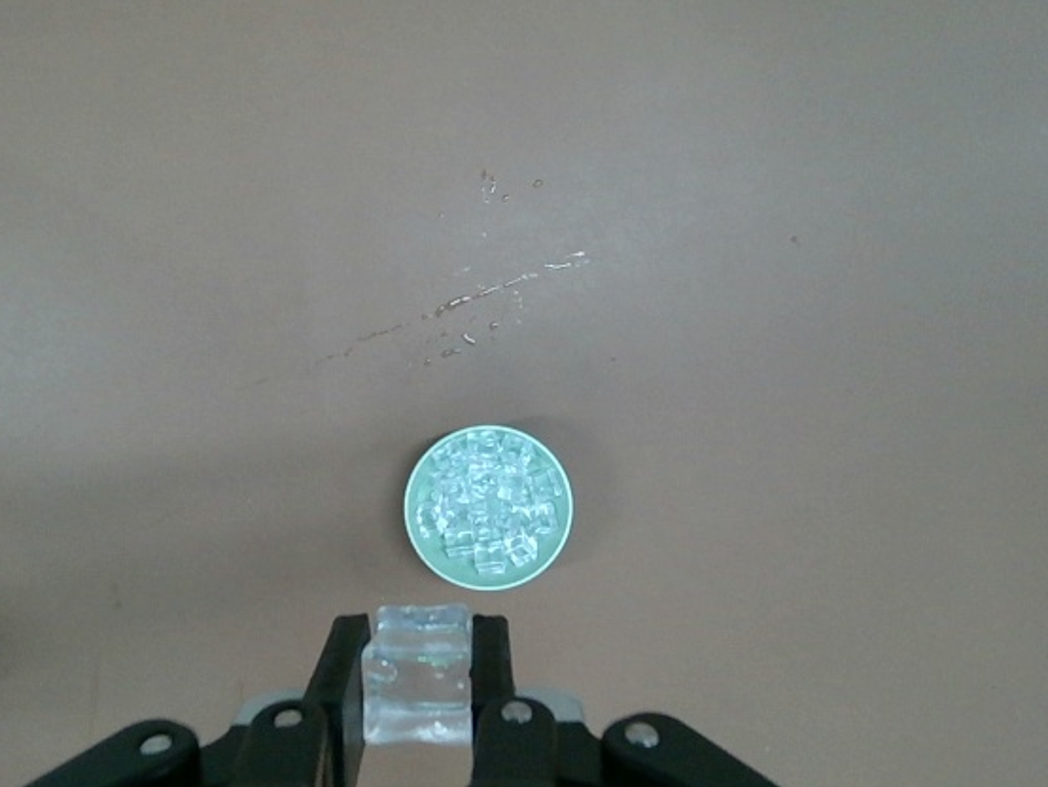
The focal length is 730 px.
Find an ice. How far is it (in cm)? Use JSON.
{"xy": [419, 651], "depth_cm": 15.7}
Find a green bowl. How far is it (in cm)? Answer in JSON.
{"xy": [460, 570], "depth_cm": 60.4}
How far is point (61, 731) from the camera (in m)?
0.659
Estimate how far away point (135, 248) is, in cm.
61.8
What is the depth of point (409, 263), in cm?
61.9
